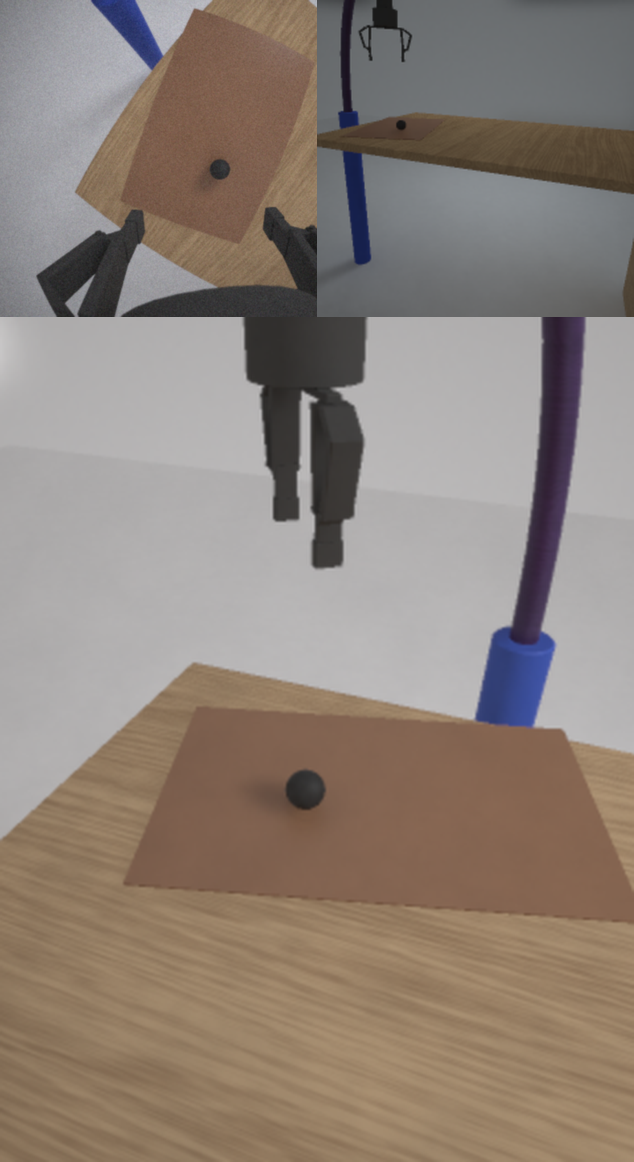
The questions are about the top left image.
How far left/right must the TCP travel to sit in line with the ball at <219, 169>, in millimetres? Approximately 40 mm to the right.
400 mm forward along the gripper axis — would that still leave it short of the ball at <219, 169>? no
